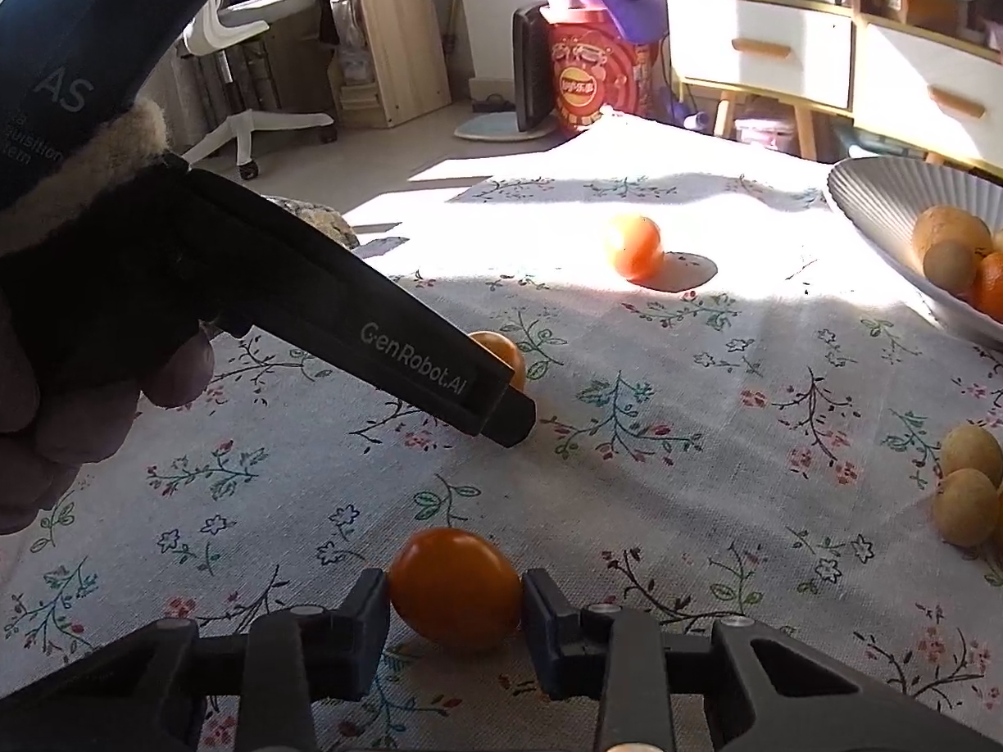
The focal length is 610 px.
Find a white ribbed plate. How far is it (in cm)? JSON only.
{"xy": [879, 193], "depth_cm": 26.1}
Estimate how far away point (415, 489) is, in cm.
19.4
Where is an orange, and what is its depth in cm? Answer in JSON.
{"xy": [451, 582], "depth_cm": 12.6}
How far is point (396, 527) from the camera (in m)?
0.184
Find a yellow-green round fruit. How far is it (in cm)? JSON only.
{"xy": [966, 508], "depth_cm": 13.6}
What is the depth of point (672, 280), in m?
0.260
